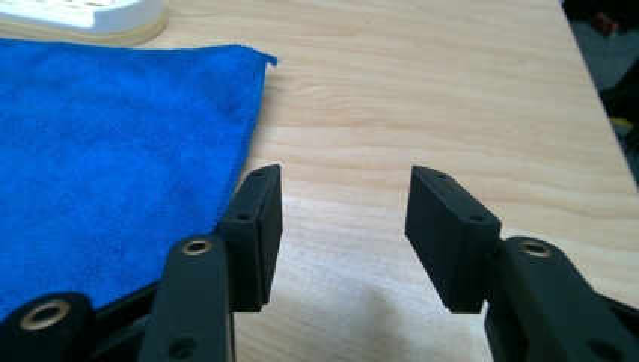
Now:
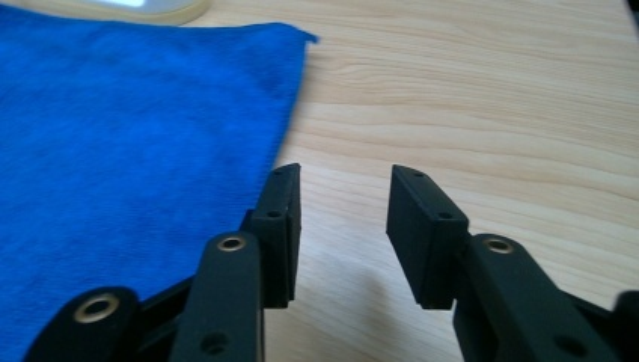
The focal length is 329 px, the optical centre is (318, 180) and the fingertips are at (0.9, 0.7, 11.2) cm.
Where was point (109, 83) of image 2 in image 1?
[55, 110]
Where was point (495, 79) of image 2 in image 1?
[452, 97]
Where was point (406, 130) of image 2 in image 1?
[367, 152]
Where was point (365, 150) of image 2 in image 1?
[327, 174]
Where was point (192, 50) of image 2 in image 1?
[146, 73]
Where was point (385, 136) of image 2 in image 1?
[346, 159]
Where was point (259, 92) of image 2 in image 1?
[218, 117]
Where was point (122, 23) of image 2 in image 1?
[71, 44]
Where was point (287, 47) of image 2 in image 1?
[245, 70]
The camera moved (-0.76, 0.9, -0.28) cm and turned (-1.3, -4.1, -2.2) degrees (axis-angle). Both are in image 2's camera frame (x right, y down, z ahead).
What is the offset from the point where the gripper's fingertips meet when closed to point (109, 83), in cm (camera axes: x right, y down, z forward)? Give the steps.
Same point in image 1: (55, 110)
Lens distortion: small
With the camera's turn undone = (55, 110) rotated by (1.3, 4.1, 2.2) degrees = (93, 97)
Disparity in x = 93 − 109 = -16 px
Pixels from centre = 93 − 318 = -225 px
Depth = (focal length × move right − pixels from centre × move ahead) ÷ disparity = (329 × (-0.76) − (-225) × (-0.28)) ÷ (-16) = (-250.04 − 63) ÷ (-16) = -313.04 ÷ (-16) = 19.6 cm
Right of the camera ≈ -12.6 cm
Down from the camera ≈ -5.8 cm
From the fingertips = (right, down, depth) − fingertips = (-12.6, -5.8, 19.6) − (0.9, 0.7, 11.2) = (-13.5, -6.5, 8.4) cm
Between the fingers? no
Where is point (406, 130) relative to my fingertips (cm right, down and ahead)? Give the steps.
Same point in image 1: (367, 152)
Lens distortion: small
With the camera's turn undone = (367, 152) rotated by (1.3, 4.1, 2.2) degrees = (393, 146)
Disparity in y = 146 − 130 = 16 px
Pixels from centre = 146 − 180 = -34 px
Depth = (focal length × move down − pixels from centre × move ahead) ÷ disparity = (329 × 0.9 − (-34) × (-0.28)) ÷ 16 = (296.1 − 9.52) ÷ 16 = 286.58 ÷ 16 = 17.9 cm
Right of the camera = (x − centre x) × depth ÷ focal length = (406 − 318) × 17.9 ÷ 329 = 4.8 cm
Down from the camera = (y − centre y) × depth ÷ focal length = (130 − 180) × 17.9 ÷ 329 = -2.7 cm
From the fingertips = (right, down, depth) − fingertips = (4.8, -2.7, 17.9) − (0.9, 0.7, 11.2) = (3.9, -3.4, 6.7) cm
Between the fingers? no
